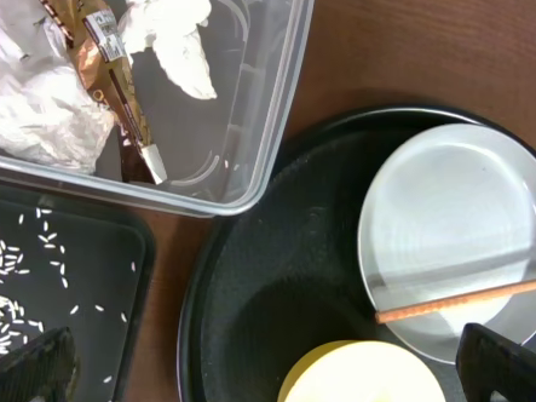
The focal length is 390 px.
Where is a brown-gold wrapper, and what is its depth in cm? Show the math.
Pixel: (107, 62)
Endpoints: (87, 90), (131, 69)
Span in pixels = √((131 - 87)² + (90 - 69)²) = 49 px
Real span ≈ 3.0 cm
Depth = focal length × real span / span in pixels = 390 × 3.0 / 49 = 23.9 cm
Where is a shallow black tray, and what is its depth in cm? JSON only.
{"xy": [114, 268], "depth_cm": 27.0}
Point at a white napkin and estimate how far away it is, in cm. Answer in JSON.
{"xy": [174, 39], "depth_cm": 26.1}
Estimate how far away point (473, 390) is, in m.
0.089
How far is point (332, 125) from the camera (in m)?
0.293
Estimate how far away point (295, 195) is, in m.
0.300
